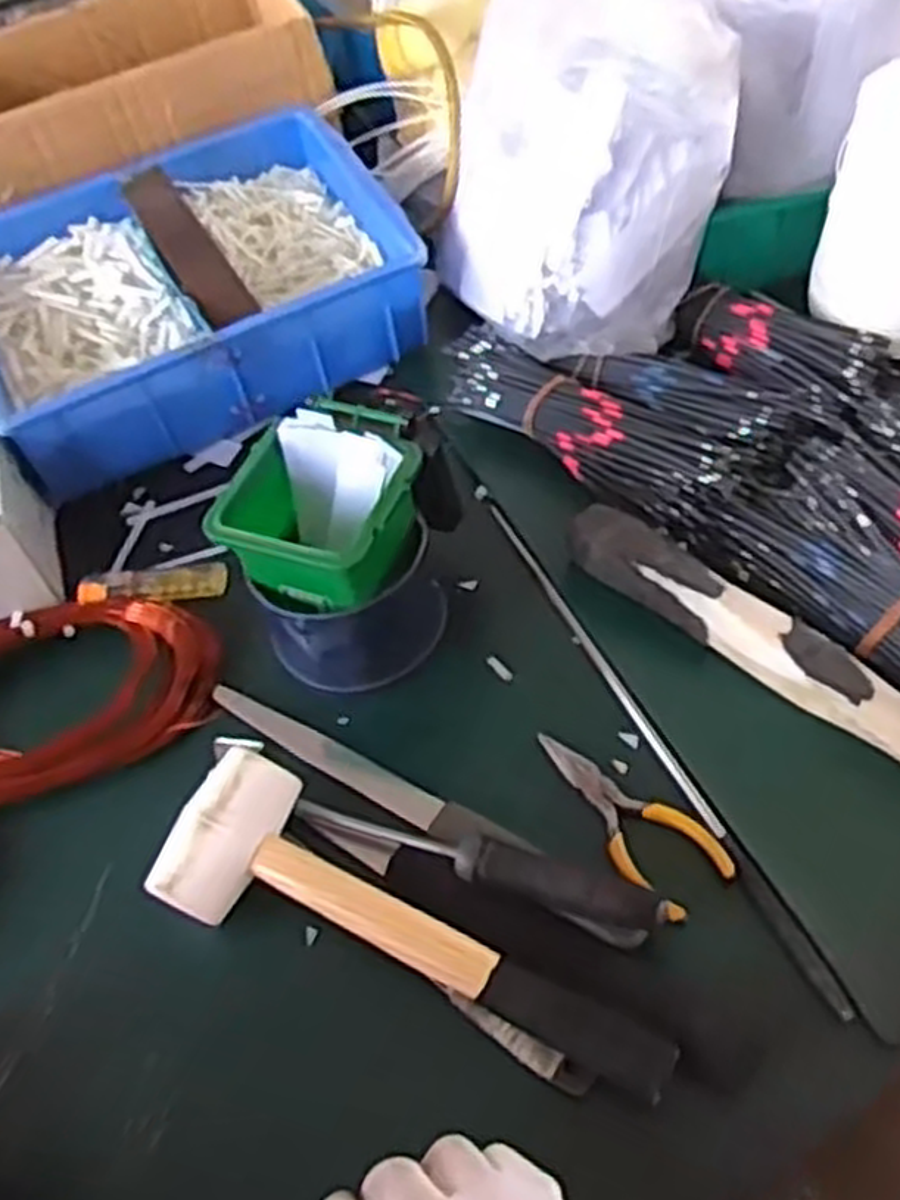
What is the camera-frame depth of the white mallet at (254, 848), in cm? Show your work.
Edge pixels: (183, 810), (671, 1078)
Actual span across the line of sight ≈ 25.5 cm
Span in pixels = √((671 - 183)² + (1078 - 810)²) = 557 px
Focal length ≈ 1070 px
Depth = focal length · actual span / span in pixels = 1070 · 25.5 / 557 = 49.0 cm
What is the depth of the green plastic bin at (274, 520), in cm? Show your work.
Edge pixels: (203, 520), (418, 520)
Actual span across the line of sight ≈ 11.1 cm
Span in pixels = 418 - 203 = 215 px
Depth = focal length · actual span / span in pixels = 1070 · 11.1 / 215 = 55.2 cm
